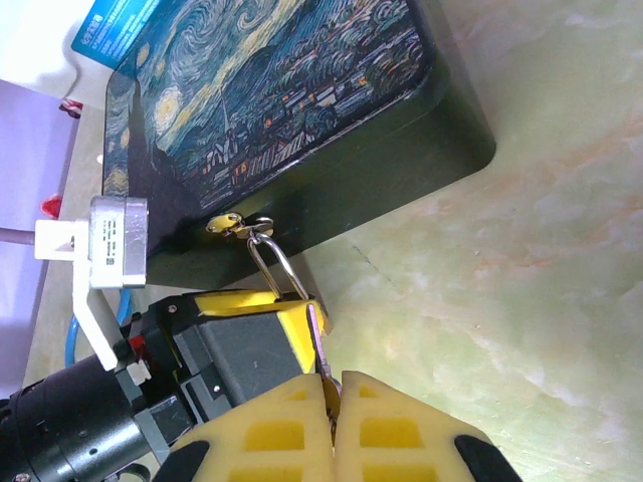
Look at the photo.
please estimate depth for the point at column 512, row 253
Give it in inches.

Roughly 7.2 inches.

Along the viewing direction, how far away is the point at column 173, row 131 in inches?

9.1 inches or so.

Camera distance of the point at column 351, row 248 in inches?

I'd estimate 9.5 inches.

What's the straight distance from the point at column 548, row 265 over to the point at column 512, row 253 in inches?

Best guess: 0.6 inches.

